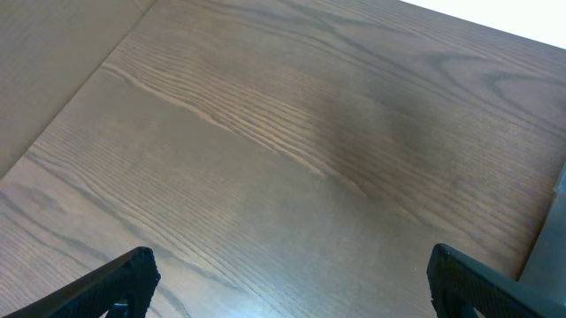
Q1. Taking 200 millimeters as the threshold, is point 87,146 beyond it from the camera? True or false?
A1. True.

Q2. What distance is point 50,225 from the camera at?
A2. 418 millimeters.

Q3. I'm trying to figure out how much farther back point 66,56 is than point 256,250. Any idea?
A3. 88 millimeters.

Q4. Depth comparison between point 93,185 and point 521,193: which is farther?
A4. Point 93,185.

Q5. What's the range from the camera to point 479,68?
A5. 441 millimeters.

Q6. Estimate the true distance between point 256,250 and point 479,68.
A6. 433 millimeters.

